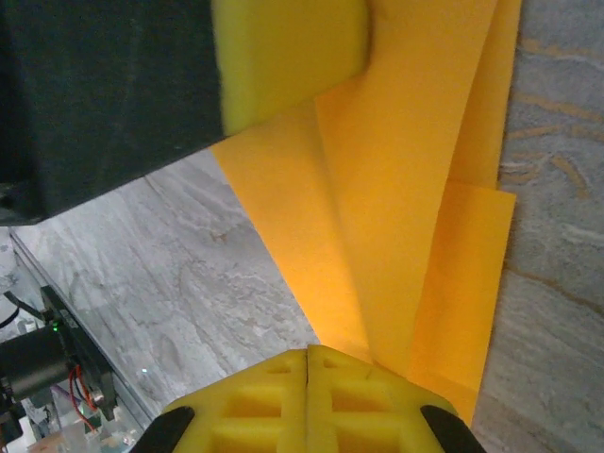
Compute the depth of the point at (x=415, y=208) in camera coordinates. Answer: 81 millimeters
Which is the more distant of the point at (x=558, y=372) and the point at (x=318, y=330)? Answer: the point at (x=318, y=330)
Is the point at (x=345, y=79) nearer than 100 millimeters to the camera or not? Answer: yes
Depth estimate for the point at (x=351, y=187), please. Answer: 91 millimeters
Please report how much more distance separates the camera from the point at (x=265, y=294) than from the point at (x=468, y=395). Answer: 49 millimeters
Estimate, in the real 3D scene, the distance from the point at (x=345, y=79) to the point at (x=351, y=187). Answer: 26 millimeters
